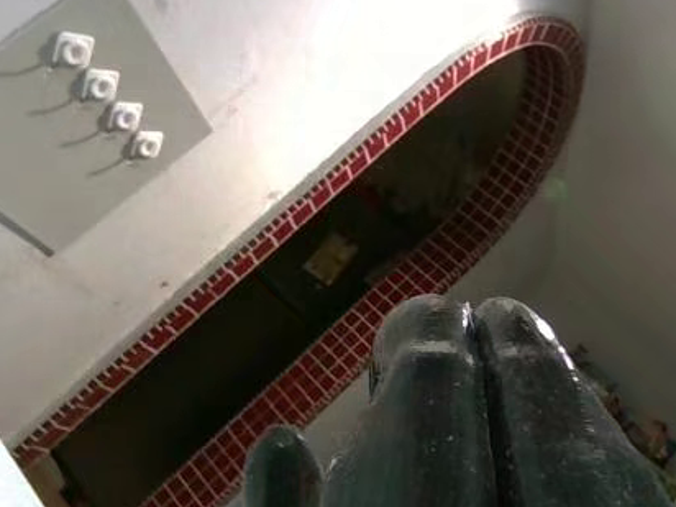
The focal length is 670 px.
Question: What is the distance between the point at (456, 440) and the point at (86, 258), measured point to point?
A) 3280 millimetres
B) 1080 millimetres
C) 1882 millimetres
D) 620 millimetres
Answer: B

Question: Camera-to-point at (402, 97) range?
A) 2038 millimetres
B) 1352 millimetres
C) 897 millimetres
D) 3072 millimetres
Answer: B

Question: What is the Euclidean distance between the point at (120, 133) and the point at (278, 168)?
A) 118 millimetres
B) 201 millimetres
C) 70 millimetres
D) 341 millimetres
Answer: D

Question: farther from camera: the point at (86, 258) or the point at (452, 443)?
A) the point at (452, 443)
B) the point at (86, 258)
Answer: B

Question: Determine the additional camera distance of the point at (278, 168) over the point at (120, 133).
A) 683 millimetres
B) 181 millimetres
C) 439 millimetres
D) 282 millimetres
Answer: D

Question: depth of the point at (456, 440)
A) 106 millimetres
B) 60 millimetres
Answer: B

